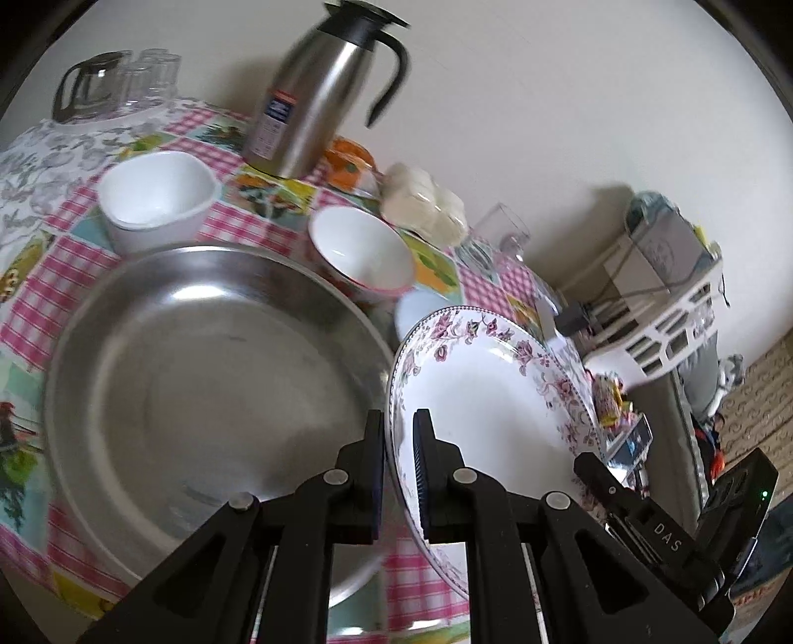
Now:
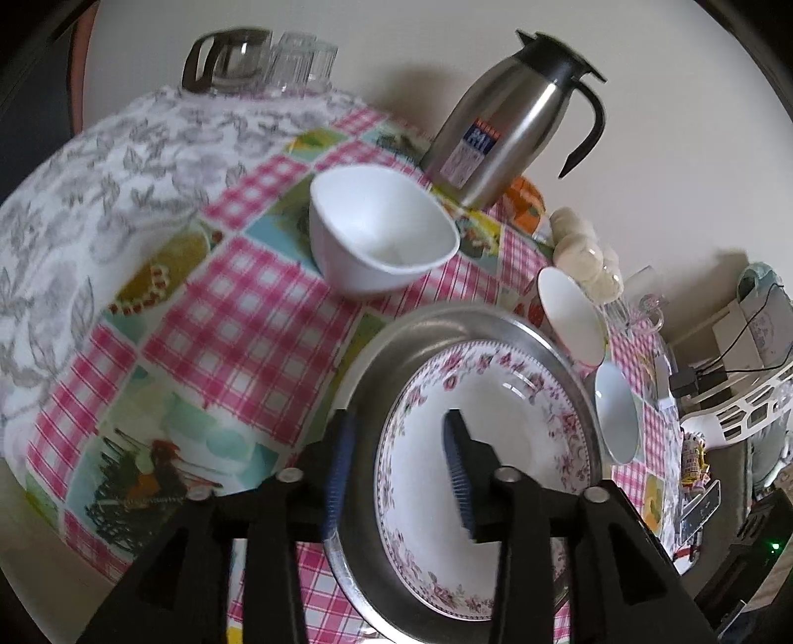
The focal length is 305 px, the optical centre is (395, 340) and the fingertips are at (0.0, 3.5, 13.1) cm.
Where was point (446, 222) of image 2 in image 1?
[210, 181]
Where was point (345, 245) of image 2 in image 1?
[115, 221]
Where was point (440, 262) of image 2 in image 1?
[192, 214]
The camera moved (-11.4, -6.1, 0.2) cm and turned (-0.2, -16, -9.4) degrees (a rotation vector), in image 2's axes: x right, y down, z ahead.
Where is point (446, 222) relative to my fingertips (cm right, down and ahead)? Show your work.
Match in image 1: (210, 181)
Lens distortion: too large to triangulate
Depth by eye ~ 23.4 cm
Right of the camera ~ 4.2 cm
Down from the camera ~ -9.7 cm
From the fingertips = (right, down, depth) - fingertips = (4.2, -9.7, 23.4) - (0.0, 3.5, 13.1) = (4.2, -13.2, 10.3) cm
Is that point where the fingertips would close? no
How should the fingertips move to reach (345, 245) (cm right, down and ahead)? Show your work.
Match in image 1: (115, 221)
Lens distortion: too large to triangulate
Depth by eye ~ 17.5 cm
Right of the camera ~ -3.0 cm
Down from the camera ~ -5.7 cm
From the fingertips = (right, down, depth) - fingertips = (-3.0, -5.7, 17.5) - (0.0, 3.5, 13.1) = (-3.0, -9.2, 4.4) cm
Is that point where the fingertips would close? no
